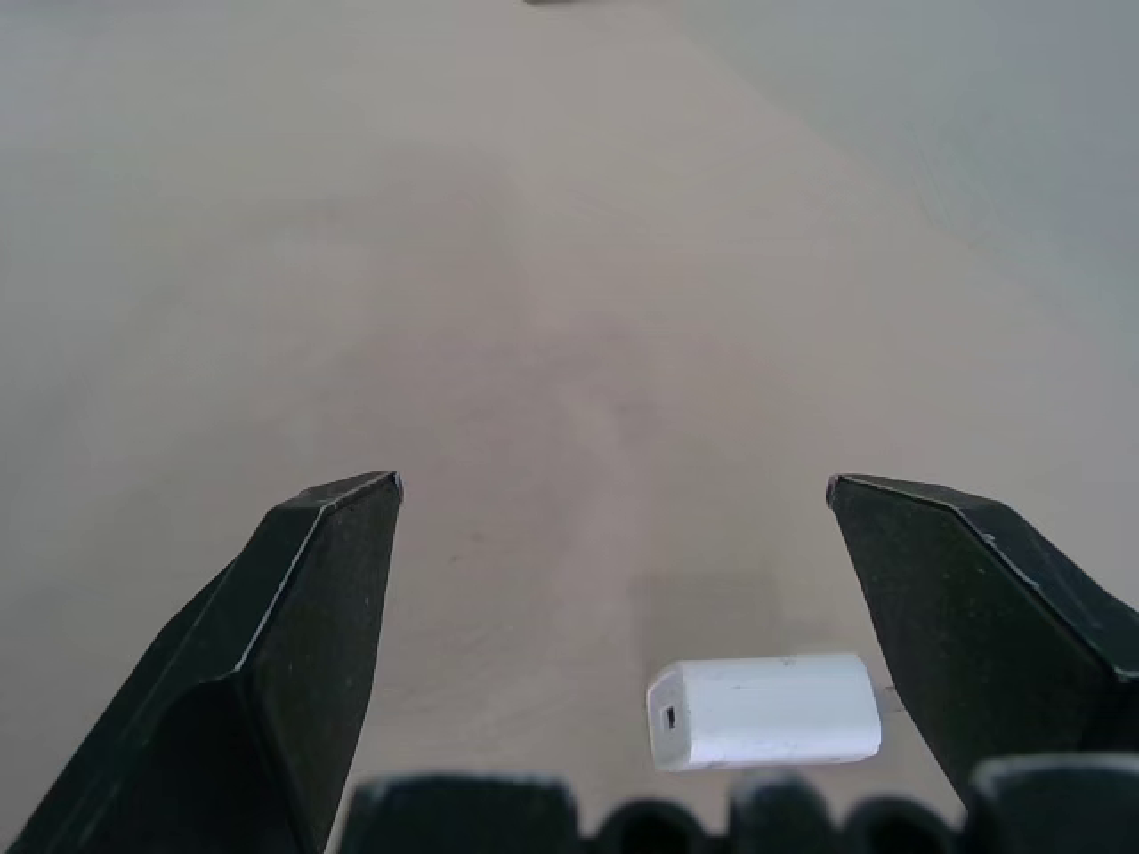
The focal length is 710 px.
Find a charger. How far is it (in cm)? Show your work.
Location: (767, 708)
Endpoints: (761, 657), (766, 765)
Apparent size = sqrt((766 - 761)^2 + (765 - 657)^2) = 108 px
True size ≈ 2.2 cm
Depth = focal length * true size / apparent size = 710 * 2.2 / 108 = 14.5 cm
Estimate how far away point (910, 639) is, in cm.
8.3
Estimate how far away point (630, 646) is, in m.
0.185
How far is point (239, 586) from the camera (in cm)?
6.5
